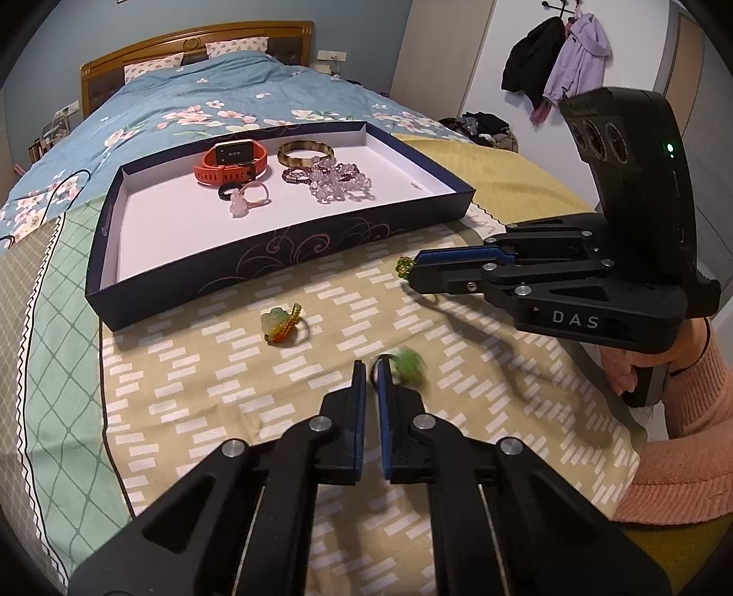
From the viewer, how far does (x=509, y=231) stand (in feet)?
0.54

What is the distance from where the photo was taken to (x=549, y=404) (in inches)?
5.41

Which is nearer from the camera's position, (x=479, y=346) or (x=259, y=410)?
(x=259, y=410)

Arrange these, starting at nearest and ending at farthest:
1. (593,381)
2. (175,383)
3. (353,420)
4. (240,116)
(353,420)
(175,383)
(593,381)
(240,116)

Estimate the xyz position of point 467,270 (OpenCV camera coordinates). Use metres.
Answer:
(0.052, -0.013, 0.143)

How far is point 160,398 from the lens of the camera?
10.0 cm

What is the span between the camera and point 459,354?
5.98 inches

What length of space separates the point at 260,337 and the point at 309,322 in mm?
27

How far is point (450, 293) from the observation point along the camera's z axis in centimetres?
14.7

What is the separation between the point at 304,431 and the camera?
7.4cm

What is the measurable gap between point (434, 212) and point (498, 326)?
0.10 metres

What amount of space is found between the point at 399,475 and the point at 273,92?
4.117 ft

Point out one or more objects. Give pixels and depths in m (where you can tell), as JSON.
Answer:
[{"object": "pink sleeve", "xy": [677, 440]}, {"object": "pink ring", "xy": [247, 199]}, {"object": "jade-and-orange ring", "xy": [277, 323]}, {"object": "brown bangle", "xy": [304, 153]}, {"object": "navy tray", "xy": [274, 263], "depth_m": 0.160}, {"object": "green-stone ring", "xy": [407, 364]}]

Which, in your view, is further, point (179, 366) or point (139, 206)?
point (139, 206)

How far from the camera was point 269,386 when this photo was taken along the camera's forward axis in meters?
0.12

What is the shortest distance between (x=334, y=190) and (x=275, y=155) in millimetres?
100

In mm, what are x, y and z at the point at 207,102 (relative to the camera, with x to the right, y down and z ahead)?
(-499, -591, 608)

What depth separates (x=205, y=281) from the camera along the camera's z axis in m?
0.14
